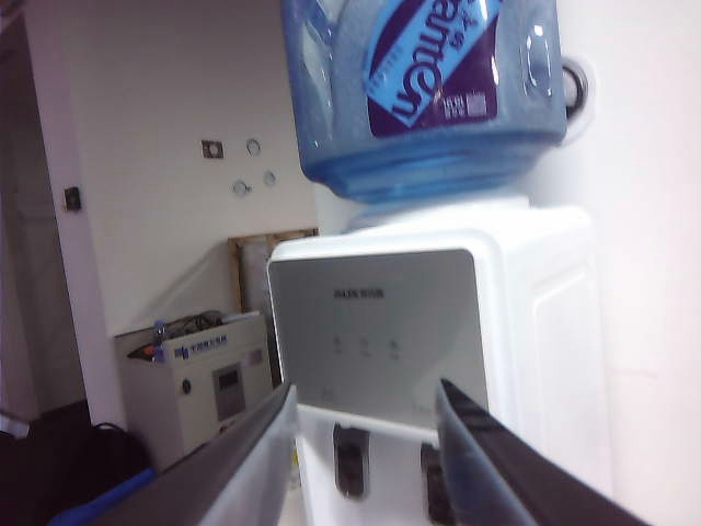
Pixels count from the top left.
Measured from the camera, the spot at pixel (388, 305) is 16.2 in away.
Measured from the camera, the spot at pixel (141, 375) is 74.8 in away.
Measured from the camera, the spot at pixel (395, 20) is 16.4 in away.
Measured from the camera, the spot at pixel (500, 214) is 17.3 in away.
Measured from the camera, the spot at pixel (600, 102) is 21.2 in away.
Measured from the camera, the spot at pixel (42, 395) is 125.5 in away.
